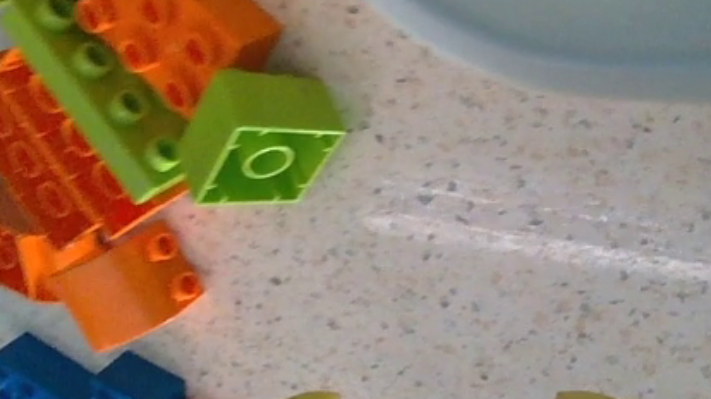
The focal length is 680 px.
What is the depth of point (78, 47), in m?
0.185
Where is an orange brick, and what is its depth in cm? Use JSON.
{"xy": [177, 21], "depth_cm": 17.3}
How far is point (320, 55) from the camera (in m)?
0.183
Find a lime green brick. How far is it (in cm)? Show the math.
Location: (260, 136)
Edge pixels: (184, 136), (342, 136)
Apparent size = 342 - 184 = 158 px
Actual size ≈ 4.1 cm
Distance from the camera = focal length × actual size / apparent size = 680 × 4.1 / 158 = 17.6 cm
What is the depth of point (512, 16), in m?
0.102
